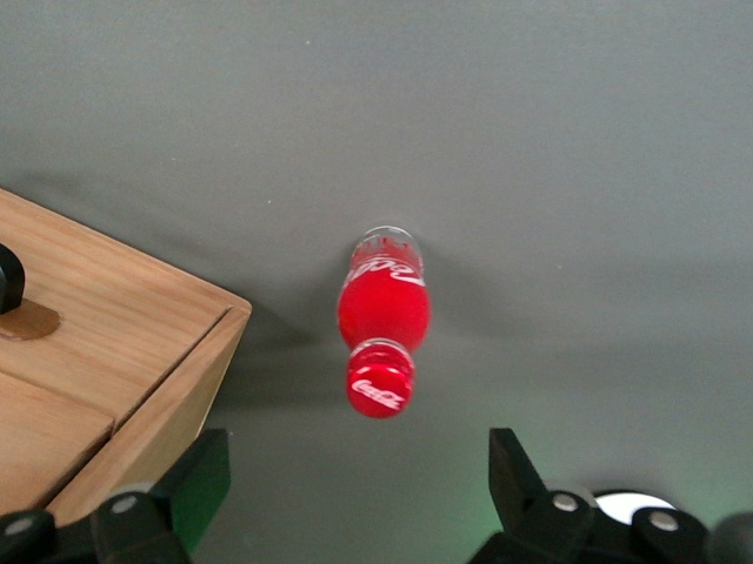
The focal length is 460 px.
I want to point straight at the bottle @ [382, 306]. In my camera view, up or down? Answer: up
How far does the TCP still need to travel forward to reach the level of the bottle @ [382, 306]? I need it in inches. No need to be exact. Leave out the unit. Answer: 3
